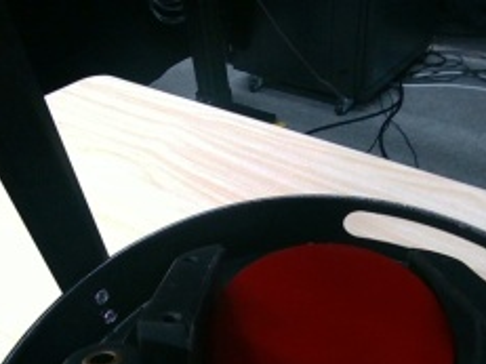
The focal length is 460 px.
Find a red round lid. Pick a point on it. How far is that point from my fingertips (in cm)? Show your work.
Where the fingertips would meet: pixel (311, 278), depth ~ 11.2 cm
Red round lid: pixel (333, 339), depth ~ 7.9 cm
Forward = object depth - fingertip depth = 7.9 - 11.2 = -3.3 cm
Right of the fingertips ~ 0.1 cm
Down from the fingertips ~ 0.9 cm
Distance = sqrt(forward**2 + right**2 + down**2) = sqrt((-3.3)**2 + 0.1**2 + 0.9**2) = 3.4 cm
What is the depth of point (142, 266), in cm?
23.5
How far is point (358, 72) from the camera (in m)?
1.592
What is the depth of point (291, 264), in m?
0.092
